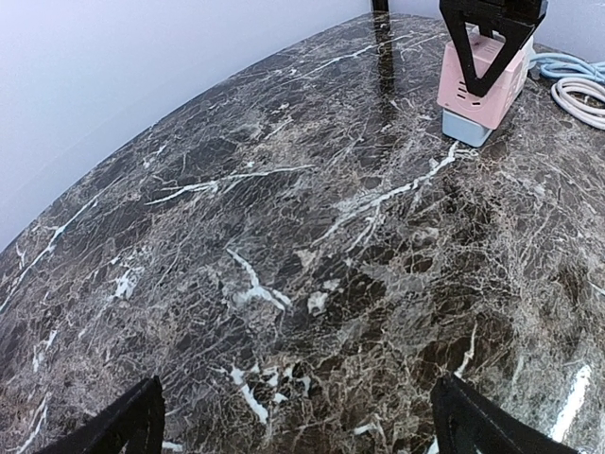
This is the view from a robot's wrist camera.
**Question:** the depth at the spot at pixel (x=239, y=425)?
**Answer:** 15.6 cm

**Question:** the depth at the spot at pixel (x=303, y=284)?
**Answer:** 20.9 cm

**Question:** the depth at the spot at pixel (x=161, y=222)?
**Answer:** 27.9 cm

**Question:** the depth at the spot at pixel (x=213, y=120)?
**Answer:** 38.4 cm

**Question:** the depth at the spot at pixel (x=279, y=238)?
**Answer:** 23.8 cm

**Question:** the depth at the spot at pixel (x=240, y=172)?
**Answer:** 29.9 cm

